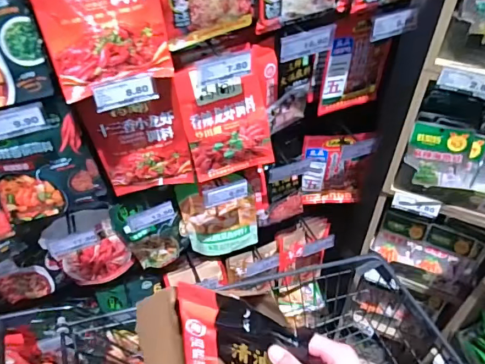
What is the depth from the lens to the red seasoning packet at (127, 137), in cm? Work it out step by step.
Edges: (153, 79), (178, 184)
True size across the line of sight ≈ 21.1 cm
Apparent size = √((178 − 153)² + (184 − 79)²) = 108 px
Focal length ≈ 420 px
Distance from the camera = focal length × true size ÷ apparent size = 420 × 21.1 ÷ 108 = 82.1 cm
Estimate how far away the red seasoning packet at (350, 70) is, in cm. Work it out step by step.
Edges: (364, 13), (334, 111)
True size across the line of sight ≈ 21.7 cm
Apparent size = √((364 − 334)² + (111 − 13)²) = 102 px
Distance from the camera = focal length × true size ÷ apparent size = 420 × 21.7 ÷ 102 = 89.4 cm
